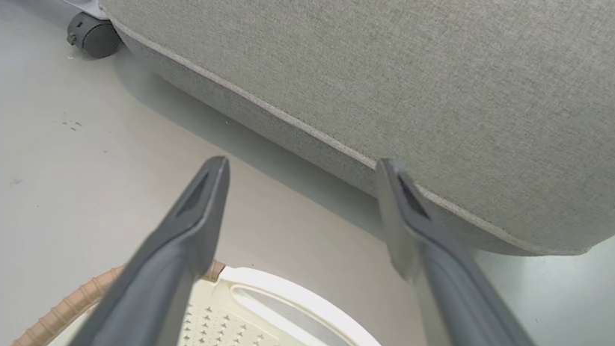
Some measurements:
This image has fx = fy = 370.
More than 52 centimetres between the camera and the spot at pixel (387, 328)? no
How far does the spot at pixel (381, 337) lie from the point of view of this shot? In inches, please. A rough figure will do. 13 inches from the camera.
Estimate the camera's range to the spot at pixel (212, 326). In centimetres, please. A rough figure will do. It's roughly 22 centimetres from the lens.
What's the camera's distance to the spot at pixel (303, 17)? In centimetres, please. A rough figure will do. 25 centimetres or so.
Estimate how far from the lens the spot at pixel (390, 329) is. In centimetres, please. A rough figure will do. I'd say 35 centimetres.
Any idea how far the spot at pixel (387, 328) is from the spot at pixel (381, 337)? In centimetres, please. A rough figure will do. Around 1 centimetre, point to point.
